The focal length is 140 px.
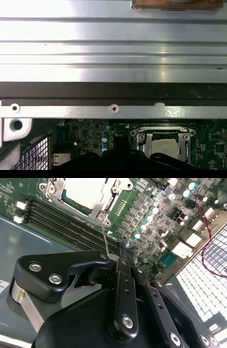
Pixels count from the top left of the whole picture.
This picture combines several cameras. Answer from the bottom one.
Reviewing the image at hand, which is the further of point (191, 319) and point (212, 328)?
point (212, 328)

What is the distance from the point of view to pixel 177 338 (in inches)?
2.56

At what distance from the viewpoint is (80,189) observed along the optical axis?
17.0 centimetres

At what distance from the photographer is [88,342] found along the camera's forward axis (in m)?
0.054

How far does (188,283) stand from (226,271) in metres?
0.044

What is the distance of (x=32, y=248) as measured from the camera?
0.179 metres

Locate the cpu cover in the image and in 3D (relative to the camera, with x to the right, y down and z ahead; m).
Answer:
(107,199), at (-0.007, -0.079, 0.177)

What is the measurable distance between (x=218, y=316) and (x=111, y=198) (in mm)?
170

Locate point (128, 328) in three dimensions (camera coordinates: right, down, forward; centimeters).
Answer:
(0.7, 2.8, 6.0)

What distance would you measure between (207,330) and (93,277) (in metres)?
0.083

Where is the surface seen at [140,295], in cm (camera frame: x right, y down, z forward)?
(1.9, 2.3, 9.8)

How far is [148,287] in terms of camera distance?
97 mm

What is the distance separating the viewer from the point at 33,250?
0.583 feet

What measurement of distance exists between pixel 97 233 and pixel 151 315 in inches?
6.04

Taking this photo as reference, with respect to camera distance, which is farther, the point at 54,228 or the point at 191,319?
the point at 54,228

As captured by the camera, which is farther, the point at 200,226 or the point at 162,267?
the point at 162,267

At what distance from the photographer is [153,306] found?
0.263 feet

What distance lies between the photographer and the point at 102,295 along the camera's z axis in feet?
0.265
